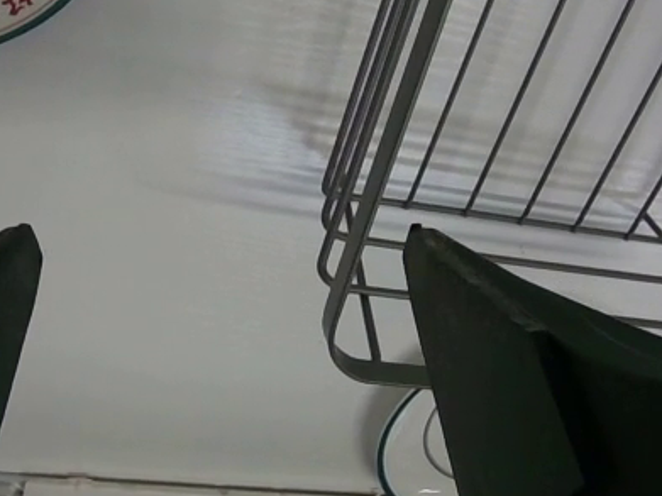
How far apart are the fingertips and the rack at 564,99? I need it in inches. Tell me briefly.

From the end effector fingertips to the rack at 564,99 it is 8.9 inches.

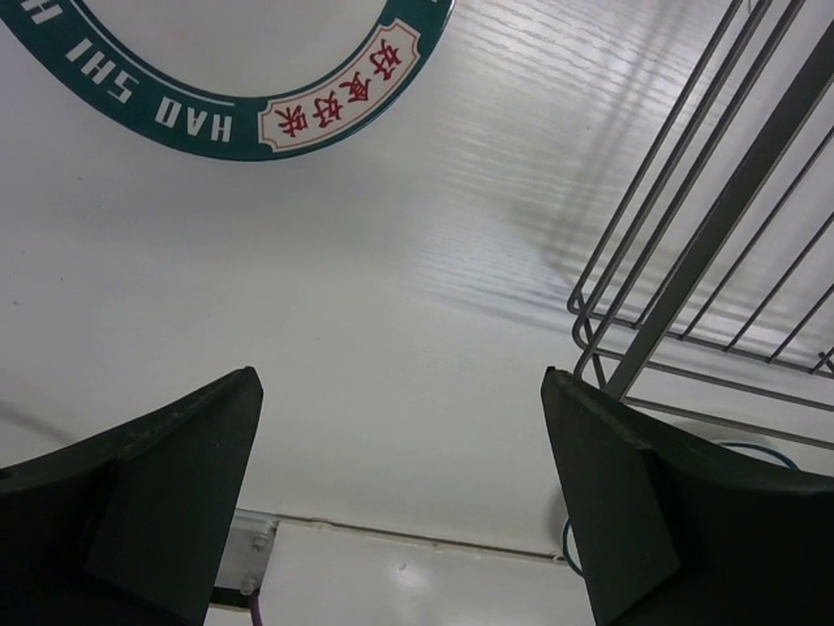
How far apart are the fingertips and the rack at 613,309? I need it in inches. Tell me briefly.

From the end effector fingertips to the rack at 613,309 it is 6.4 inches.

